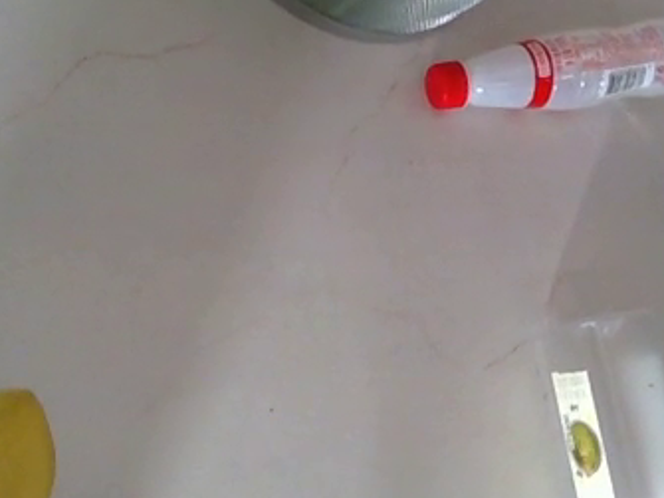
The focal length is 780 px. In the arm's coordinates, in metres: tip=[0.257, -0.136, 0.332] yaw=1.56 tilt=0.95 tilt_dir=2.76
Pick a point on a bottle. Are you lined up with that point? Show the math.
Bottle: pixel (585, 68)
Spot straight below the gripper: (78, 467)
Error right in the image ≈ 0.276 m
Error up in the image ≈ 0.241 m
Image right, in the arm's axes = (cos(yaw), sin(yaw)) = (cos(1.56), sin(1.56)) = (0.011, 1.000)
Image up, in the arm's axes = (-sin(yaw), cos(yaw)) = (-1.000, 0.011)
Move = error right × image right + error up × image up = 0.276 × (0.011, 1.000) + 0.241 × (-1.000, 0.011) = (-0.238, 0.279) m
Goal = tip + move = (0.257, -0.136) + (-0.238, 0.279) = (0.019, 0.143) m
Length of the move = √((-0.238)² + 0.279²) = 0.367 m
Lined up (within 0.02 m)? 0.367 ≥ 0.02, so no
